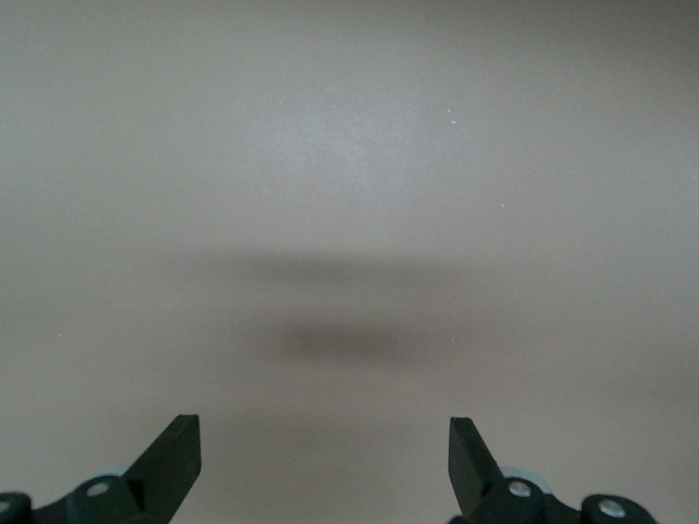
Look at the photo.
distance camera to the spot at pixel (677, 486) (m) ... 0.50
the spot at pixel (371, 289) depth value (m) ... 0.46
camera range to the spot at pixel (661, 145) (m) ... 0.44
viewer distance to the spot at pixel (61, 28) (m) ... 0.42
